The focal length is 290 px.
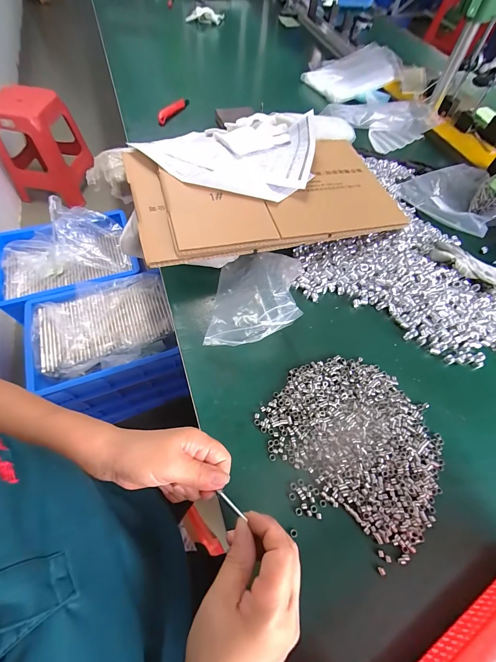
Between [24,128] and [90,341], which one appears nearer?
[90,341]

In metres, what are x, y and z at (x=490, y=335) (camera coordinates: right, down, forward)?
(0.386, 0.008, 0.457)

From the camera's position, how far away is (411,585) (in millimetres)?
293

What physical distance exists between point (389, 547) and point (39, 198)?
2.166 metres

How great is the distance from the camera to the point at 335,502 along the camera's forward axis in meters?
0.328

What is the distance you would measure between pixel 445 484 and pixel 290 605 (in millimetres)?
251

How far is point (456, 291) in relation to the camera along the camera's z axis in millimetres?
481

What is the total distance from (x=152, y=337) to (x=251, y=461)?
1.868 ft

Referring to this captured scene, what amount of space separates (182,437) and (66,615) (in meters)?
0.144

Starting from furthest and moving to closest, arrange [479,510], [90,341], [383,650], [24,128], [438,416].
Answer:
[24,128] → [90,341] → [438,416] → [479,510] → [383,650]

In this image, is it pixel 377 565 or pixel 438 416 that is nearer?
pixel 377 565

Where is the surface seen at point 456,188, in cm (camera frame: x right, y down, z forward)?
(48.8, -33.3, 67.3)

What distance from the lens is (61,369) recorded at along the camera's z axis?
741 millimetres

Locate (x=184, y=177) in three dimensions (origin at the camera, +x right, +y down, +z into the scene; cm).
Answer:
(-11.3, -27.5, 51.4)

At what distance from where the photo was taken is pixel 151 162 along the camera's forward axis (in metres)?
0.535

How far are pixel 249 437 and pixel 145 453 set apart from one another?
13.5 centimetres

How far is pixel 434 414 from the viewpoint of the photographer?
1.283 ft

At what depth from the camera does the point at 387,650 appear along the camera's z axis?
10.41 inches

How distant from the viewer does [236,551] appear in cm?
23.6

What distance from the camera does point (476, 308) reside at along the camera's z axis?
1.554 ft

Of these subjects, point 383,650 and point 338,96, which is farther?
point 338,96

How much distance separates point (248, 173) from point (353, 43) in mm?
878

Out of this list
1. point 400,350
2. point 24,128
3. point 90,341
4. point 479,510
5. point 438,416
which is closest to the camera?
point 479,510
